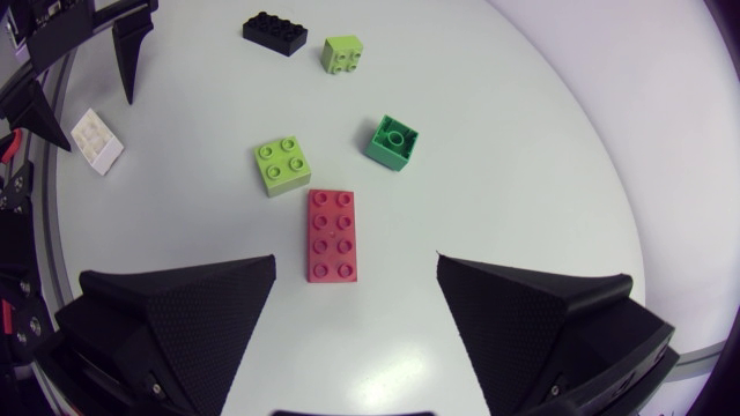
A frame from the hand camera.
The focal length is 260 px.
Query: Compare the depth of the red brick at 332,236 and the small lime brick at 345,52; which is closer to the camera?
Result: The red brick.
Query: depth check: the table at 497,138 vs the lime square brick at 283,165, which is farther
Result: The table.
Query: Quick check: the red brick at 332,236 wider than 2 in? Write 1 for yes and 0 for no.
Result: 0
